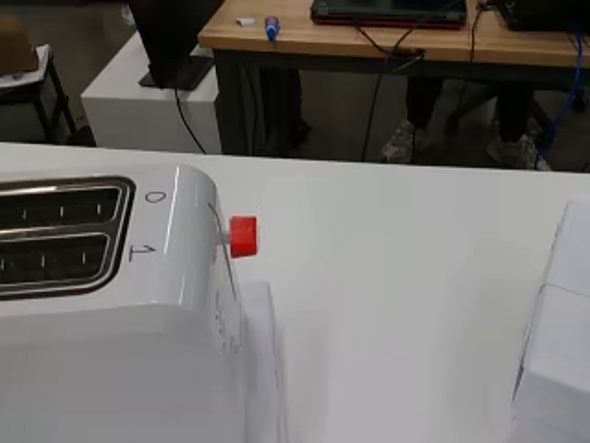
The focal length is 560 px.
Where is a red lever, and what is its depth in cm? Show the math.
Position in the image: (244, 237)
Edges: (243, 216), (243, 257)
Size in the image = 257 - 216 = 41 px
Actual size ≈ 3.1 cm
Depth = focal length × actual size / size in the image = 560 × 3.1 / 41 = 42.3 cm
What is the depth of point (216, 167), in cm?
80.3
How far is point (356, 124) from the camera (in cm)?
226.8
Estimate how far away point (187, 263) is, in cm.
33.1
